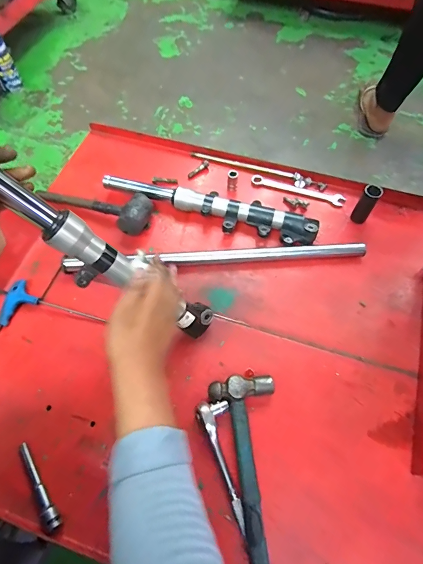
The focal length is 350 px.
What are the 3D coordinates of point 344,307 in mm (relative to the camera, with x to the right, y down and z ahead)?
(233, 45, 606)

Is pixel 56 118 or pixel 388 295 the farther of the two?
pixel 56 118

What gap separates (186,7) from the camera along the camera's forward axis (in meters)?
1.42

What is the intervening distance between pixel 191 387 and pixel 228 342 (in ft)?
0.32

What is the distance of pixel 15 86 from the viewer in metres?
1.15

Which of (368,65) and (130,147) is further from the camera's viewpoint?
(368,65)

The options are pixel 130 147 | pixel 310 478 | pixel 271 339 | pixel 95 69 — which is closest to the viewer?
pixel 310 478

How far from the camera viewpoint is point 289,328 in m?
0.59

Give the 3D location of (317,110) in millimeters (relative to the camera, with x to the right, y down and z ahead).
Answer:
(336, -541, 1091)

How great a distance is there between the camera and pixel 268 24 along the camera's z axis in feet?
4.40

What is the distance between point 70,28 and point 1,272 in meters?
1.21

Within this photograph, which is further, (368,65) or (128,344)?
(368,65)

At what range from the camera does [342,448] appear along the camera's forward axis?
50.0cm

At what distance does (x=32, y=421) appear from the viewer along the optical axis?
0.52 m

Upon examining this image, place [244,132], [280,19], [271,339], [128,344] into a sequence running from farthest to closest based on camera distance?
[280,19], [244,132], [271,339], [128,344]

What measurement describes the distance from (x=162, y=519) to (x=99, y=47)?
4.927 feet

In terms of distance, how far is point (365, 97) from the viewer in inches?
41.86

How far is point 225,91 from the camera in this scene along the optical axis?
1.14 meters

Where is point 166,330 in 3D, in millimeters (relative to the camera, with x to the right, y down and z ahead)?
(-53, 58, 409)

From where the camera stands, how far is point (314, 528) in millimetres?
460

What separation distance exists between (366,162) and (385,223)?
1.228 ft

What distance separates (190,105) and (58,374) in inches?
36.57

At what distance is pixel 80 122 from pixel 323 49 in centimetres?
91.1
